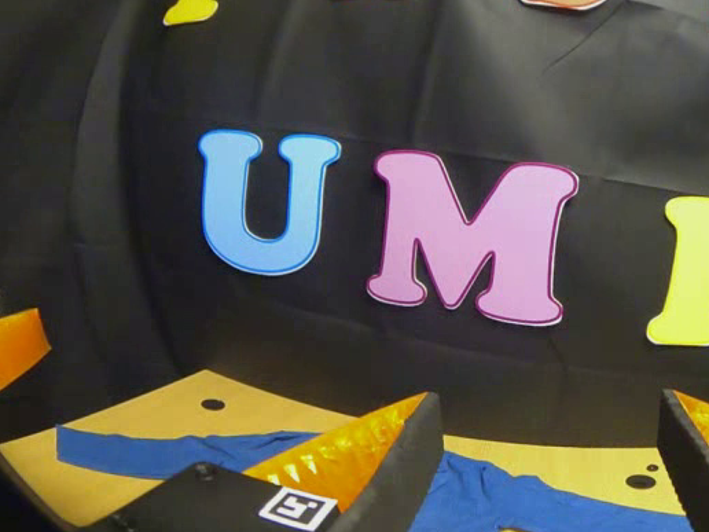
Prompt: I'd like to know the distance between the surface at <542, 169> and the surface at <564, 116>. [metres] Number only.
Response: 0.12

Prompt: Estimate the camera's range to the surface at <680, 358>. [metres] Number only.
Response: 0.63

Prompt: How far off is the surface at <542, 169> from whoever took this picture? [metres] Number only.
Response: 0.68

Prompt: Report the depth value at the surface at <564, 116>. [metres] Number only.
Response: 0.66

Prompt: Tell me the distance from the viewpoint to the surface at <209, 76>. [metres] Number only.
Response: 0.90

